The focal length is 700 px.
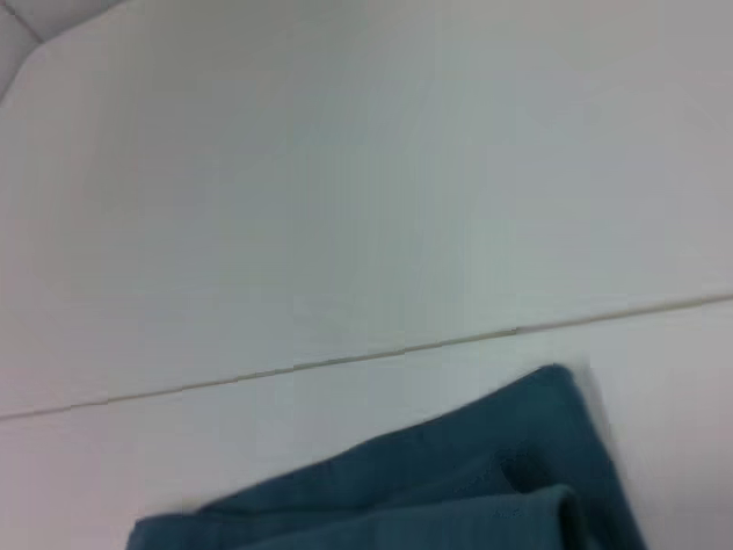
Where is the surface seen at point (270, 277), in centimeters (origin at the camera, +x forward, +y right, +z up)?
(47.7, -6.5, -0.2)

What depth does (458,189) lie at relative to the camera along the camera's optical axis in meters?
0.436

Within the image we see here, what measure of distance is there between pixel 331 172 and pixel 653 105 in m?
0.219

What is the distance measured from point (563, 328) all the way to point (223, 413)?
0.685ft

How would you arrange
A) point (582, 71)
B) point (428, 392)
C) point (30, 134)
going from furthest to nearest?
point (30, 134), point (582, 71), point (428, 392)

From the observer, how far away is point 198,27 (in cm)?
76.9

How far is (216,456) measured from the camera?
41.0cm

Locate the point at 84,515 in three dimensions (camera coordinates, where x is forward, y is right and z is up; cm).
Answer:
(43.7, -17.3, -14.8)

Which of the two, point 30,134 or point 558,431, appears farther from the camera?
point 30,134

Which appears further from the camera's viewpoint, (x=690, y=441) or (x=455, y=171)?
(x=455, y=171)

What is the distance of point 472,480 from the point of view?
321mm

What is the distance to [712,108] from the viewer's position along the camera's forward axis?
37.7 centimetres

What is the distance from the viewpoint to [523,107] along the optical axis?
0.450 meters

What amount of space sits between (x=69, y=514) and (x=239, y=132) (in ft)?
1.062

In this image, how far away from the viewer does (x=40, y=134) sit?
32.20 inches

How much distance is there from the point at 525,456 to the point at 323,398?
0.125 m

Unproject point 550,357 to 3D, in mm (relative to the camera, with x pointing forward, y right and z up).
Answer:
(340, 89, -40)

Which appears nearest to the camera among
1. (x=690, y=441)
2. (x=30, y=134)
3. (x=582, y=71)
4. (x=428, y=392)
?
(x=690, y=441)

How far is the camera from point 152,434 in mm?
448

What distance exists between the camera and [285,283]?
46.6 cm

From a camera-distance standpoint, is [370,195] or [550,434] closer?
[550,434]

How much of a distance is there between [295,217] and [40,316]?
0.830 feet

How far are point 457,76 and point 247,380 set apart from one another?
25.7cm
